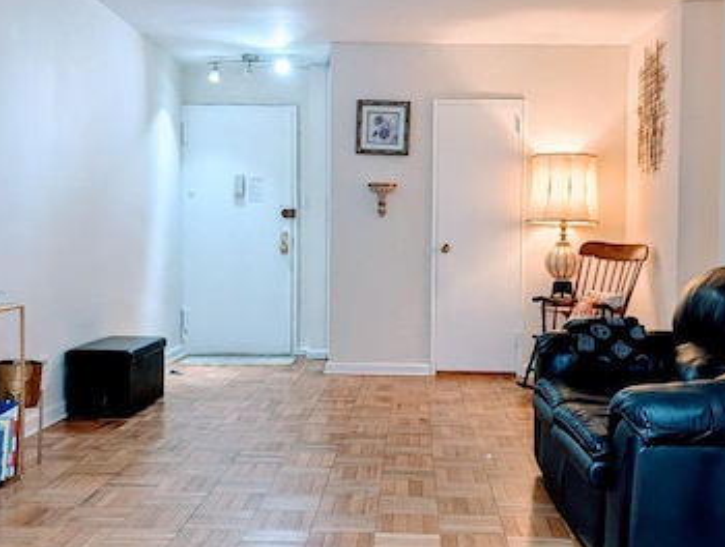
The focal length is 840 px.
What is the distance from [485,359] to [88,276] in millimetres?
2791

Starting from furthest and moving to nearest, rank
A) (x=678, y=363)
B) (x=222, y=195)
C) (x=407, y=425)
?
(x=222, y=195), (x=407, y=425), (x=678, y=363)

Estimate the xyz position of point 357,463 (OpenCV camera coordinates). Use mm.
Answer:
(-20, 849, 3798)

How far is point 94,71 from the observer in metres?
5.07

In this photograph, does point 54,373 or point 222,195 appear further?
point 222,195

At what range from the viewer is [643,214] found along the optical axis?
18.3ft

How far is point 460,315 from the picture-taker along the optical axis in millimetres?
6069

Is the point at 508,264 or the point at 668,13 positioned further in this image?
the point at 508,264

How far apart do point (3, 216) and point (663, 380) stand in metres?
3.00

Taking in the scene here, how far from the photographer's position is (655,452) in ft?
7.46

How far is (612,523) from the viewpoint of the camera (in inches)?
95.8

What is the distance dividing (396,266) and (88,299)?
2175mm

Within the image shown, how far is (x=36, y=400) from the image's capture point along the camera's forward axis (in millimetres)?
4109

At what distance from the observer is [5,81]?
13.0 ft

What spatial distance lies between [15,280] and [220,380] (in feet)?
6.80

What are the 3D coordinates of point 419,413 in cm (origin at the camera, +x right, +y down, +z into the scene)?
(33, 80, 486)

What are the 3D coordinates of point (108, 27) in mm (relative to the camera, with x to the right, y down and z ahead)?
(-1579, -1533, 5283)

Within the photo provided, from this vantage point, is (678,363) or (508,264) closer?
(678,363)

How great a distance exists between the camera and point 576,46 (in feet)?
19.7

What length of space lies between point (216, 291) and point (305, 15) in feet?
8.44

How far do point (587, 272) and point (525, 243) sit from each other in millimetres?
531

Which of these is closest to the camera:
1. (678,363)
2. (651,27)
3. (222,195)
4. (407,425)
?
(678,363)

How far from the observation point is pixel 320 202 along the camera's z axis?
6926 millimetres
